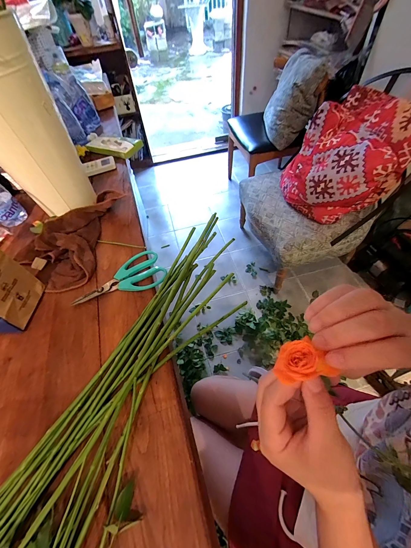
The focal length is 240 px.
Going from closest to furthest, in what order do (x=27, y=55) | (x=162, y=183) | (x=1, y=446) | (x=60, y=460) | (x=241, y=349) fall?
(x=60, y=460), (x=1, y=446), (x=27, y=55), (x=241, y=349), (x=162, y=183)

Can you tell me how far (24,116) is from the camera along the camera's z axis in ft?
1.410

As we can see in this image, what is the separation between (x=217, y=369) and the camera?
106.6 centimetres

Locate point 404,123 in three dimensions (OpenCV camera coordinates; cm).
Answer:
(71.7, -54.1, 85.7)

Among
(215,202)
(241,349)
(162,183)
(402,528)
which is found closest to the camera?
(402,528)

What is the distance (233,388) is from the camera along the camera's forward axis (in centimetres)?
63.0

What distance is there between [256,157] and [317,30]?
2.837 feet

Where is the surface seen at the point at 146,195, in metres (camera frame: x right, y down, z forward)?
(-0.449, -0.599, 1.820)

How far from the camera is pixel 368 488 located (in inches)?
11.87

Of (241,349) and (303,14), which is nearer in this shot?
(241,349)

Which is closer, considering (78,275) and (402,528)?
(402,528)

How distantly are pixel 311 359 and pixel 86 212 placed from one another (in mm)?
571

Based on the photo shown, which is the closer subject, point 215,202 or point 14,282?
point 14,282

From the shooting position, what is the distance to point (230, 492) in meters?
0.491

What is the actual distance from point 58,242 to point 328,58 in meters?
1.684

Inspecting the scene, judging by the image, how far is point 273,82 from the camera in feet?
5.909

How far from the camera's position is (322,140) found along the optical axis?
0.966 meters

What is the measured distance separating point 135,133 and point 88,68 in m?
0.650

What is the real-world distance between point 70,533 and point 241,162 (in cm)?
212.9

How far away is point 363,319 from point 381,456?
25.0cm

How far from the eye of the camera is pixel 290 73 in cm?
121.0

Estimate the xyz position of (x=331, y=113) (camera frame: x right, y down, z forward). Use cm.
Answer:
(49.8, -63.2, 94.0)

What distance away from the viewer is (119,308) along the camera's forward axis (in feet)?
1.443
